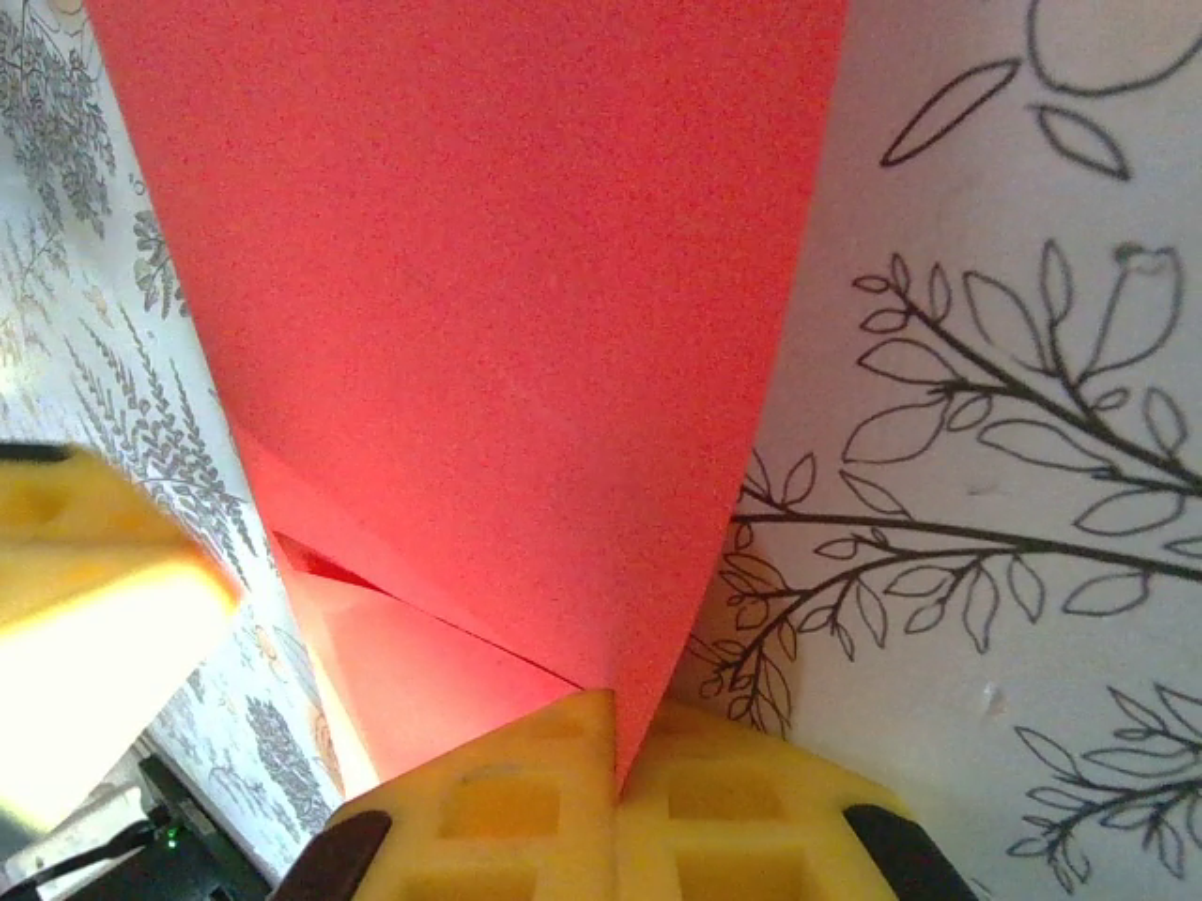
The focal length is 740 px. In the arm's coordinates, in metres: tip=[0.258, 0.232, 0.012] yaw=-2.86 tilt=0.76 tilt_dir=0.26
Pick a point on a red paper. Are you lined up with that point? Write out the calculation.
Red paper: pixel (481, 239)
Going straight down, the gripper lands at: (616, 728)
Offset right in the image ~ -0.017 m
Offset up in the image ~ 0.059 m
Image right, in the arm's axes = (cos(yaw), sin(yaw)) = (cos(-2.86), sin(-2.86)) = (-0.961, -0.278)
Image up, in the arm's axes = (-sin(yaw), cos(yaw)) = (0.278, -0.961)
Move = offset right * image right + offset up * image up = -0.017 * (-0.961, -0.278) + 0.059 * (0.278, -0.961) = (0.033, -0.052) m
New position = tip + move = (0.258, 0.232) + (0.033, -0.052) = (0.291, 0.180) m
Length of the move = sqrt(0.033**2 + (-0.052)**2) = 0.062 m
Lined up (within 0.02 m)? 0.062 >= 0.02, so no
